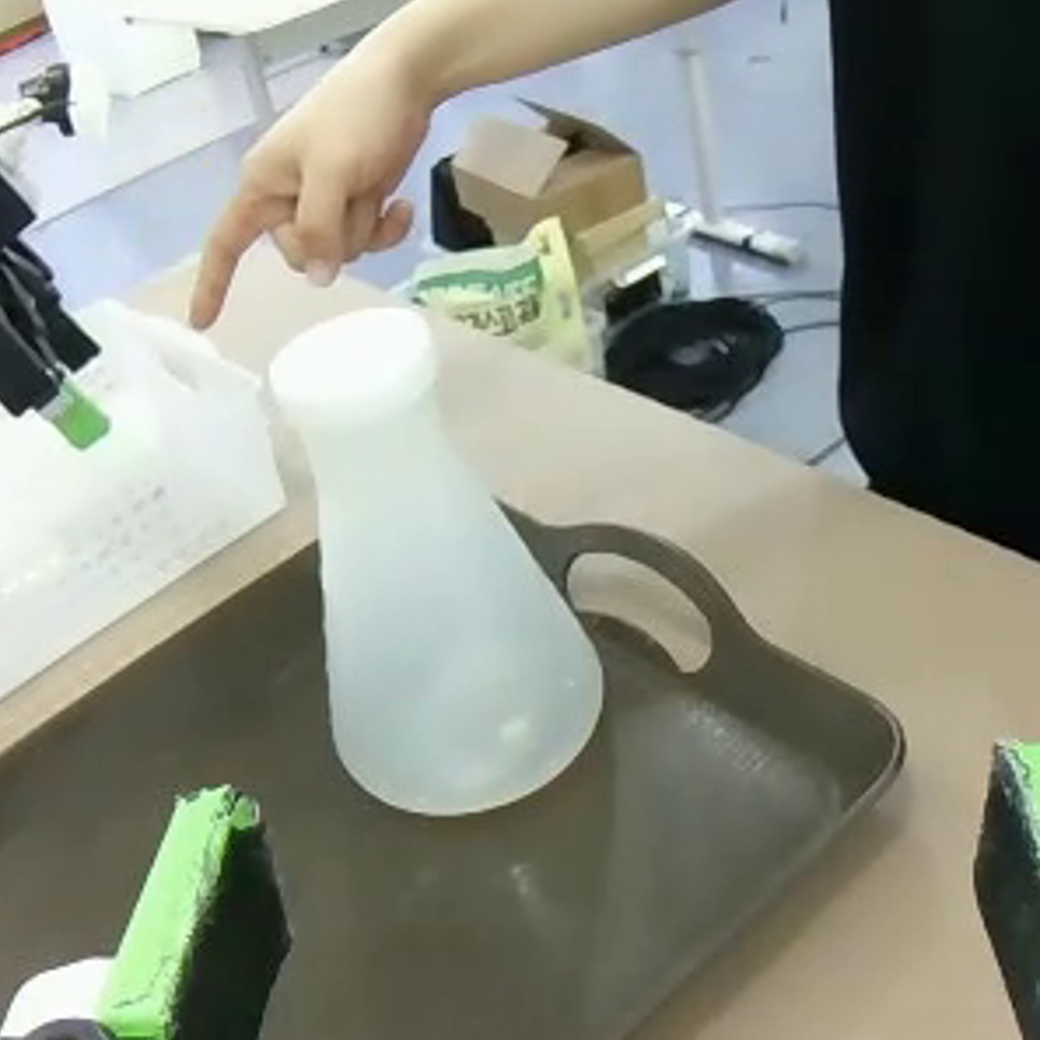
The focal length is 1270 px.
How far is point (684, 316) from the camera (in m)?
2.363
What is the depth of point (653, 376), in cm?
223.9
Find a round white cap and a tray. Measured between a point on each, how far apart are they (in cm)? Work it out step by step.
Round white cap: at (358, 369), depth ≈ 36.6 cm
Tray: at (474, 957), depth ≈ 39.7 cm
Gap across the image ≈ 18.9 cm
Depth gap = 39.7 − 36.6 = 3.1 cm
Distance = √(gap across the image² + depth gap²) = √(18.9² + 3.1²) = 19.2 cm
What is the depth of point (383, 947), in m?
0.405
